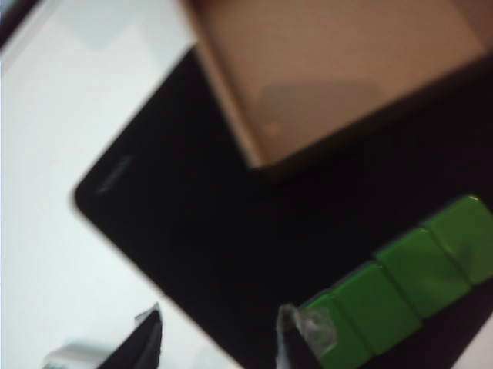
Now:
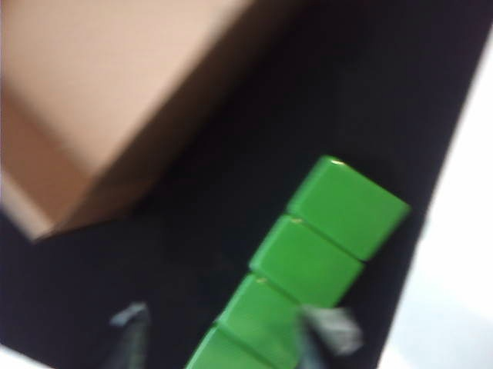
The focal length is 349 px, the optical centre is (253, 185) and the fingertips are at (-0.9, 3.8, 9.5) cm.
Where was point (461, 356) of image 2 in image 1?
out of view
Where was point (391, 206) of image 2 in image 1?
out of view
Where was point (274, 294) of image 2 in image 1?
[387, 284]
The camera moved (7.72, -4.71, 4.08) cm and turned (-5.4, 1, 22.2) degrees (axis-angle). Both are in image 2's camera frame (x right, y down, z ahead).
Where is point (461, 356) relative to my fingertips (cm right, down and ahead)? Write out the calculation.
In image 1: out of view, so can't triangulate
Estimated depth ~ 17.5 cm
Right of the camera = (x - centre x) * depth / focal length = (461 - 253) * 17.5 / 349 = 10.4 cm
Down from the camera = (y - centre y) * depth / focal length = (356 - 185) * 17.5 / 349 = 8.6 cm
From the fingertips = (right, down, depth) - fingertips = (10.4, 8.6, 17.5) - (-0.9, 3.8, 9.5) = (11.3, 4.8, 8.0) cm
If I closed now, would that point be between the fingertips? no
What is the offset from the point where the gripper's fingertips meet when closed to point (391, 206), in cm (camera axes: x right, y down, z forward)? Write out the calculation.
In image 1: out of view, so can't triangulate
Estimated depth ~ 15.7 cm
Right of the camera = (x - centre x) * depth / focal length = (391 - 253) * 15.7 / 349 = 6.2 cm
Down from the camera = (y - centre y) * depth / focal length = (206 - 185) * 15.7 / 349 = 0.9 cm
From the fingertips = (right, down, depth) - fingertips = (6.2, 0.9, 15.7) - (-0.9, 3.8, 9.5) = (7.1, -2.9, 6.2) cm
If I closed now, would that point be between the fingertips? no
